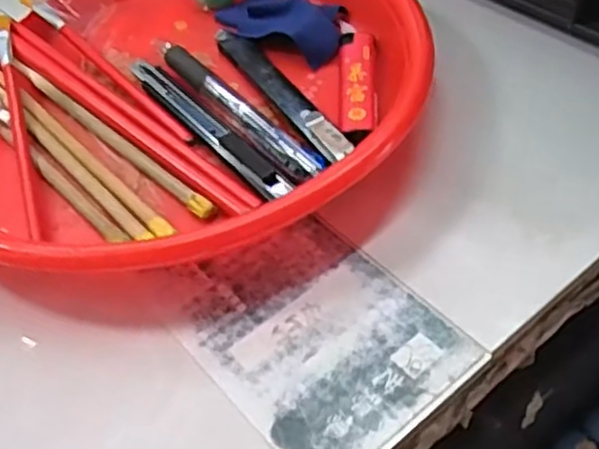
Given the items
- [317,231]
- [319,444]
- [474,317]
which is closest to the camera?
[319,444]

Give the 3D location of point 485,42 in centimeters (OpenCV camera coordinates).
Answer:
(10.2, -9.9, 38.8)

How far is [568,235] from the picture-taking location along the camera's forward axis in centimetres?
29.1

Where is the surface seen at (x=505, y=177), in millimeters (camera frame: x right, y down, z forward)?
(93, -21, 319)

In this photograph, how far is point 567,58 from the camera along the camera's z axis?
0.38 meters

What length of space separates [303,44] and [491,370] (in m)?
0.20

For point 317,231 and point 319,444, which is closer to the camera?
point 319,444

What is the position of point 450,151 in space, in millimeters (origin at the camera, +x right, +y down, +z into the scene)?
(71, -34, 333)

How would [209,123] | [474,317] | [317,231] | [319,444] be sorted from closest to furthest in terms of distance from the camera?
[319,444], [474,317], [317,231], [209,123]

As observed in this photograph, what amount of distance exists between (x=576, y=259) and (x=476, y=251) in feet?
0.13

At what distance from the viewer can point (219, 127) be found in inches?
13.13

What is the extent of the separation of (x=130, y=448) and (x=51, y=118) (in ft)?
0.61

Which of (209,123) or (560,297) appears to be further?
(209,123)

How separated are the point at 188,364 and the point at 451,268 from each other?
11.1cm

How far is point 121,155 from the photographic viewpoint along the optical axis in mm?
338

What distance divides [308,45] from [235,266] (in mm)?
137

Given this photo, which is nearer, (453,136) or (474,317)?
(474,317)

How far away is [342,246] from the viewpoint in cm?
29.6

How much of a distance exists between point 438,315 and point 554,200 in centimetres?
8.1

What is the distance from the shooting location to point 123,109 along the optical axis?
0.35 meters

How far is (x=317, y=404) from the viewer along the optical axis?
25.0 centimetres

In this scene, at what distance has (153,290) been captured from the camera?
11.36 inches

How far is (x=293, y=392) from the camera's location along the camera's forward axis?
0.25 metres
